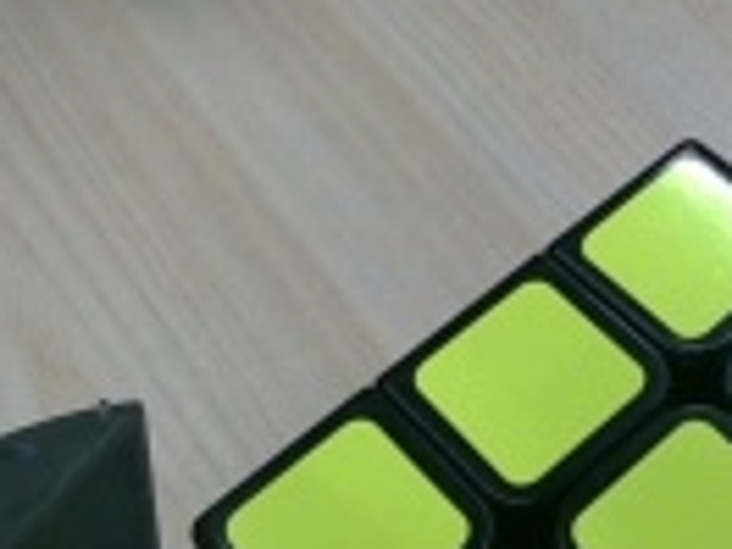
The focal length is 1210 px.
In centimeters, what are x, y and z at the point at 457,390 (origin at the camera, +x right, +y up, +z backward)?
(0.8, -1.0, -9.8)

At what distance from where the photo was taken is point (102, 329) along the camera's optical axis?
0.181 m

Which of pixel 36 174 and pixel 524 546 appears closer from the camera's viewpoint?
pixel 524 546

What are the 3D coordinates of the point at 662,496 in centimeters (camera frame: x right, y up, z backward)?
(2.3, -1.7, -8.9)

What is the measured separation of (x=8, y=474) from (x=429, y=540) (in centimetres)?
3.1

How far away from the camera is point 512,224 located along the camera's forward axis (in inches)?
6.99

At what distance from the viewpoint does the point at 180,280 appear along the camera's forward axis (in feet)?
0.602

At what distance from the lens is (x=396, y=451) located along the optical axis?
0.320 feet

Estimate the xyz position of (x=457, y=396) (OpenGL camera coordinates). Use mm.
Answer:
(8, -10, -98)

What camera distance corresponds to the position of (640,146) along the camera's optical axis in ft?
0.595

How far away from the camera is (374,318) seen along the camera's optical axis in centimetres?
17.3

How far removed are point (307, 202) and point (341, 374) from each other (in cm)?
3.1

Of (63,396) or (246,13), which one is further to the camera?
(246,13)

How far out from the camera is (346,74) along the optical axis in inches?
7.95

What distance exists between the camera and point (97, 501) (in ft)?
0.271

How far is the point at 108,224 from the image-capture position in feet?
0.631

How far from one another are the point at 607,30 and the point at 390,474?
12.1cm

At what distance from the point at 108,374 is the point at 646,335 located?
0.325ft

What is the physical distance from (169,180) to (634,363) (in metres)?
0.114

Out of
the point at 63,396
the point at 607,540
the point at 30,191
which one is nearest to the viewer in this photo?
the point at 607,540

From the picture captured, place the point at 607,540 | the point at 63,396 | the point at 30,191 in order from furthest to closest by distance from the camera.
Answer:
the point at 30,191 > the point at 63,396 > the point at 607,540

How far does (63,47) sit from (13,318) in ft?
0.179
